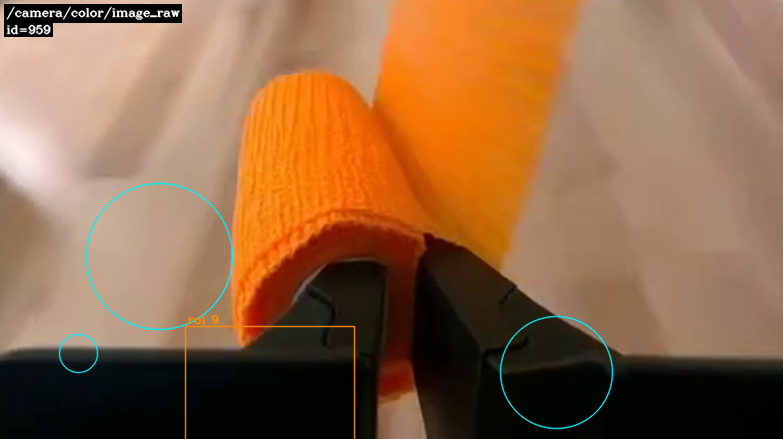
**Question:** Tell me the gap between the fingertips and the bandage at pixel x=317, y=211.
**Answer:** Approx. 25 millimetres.

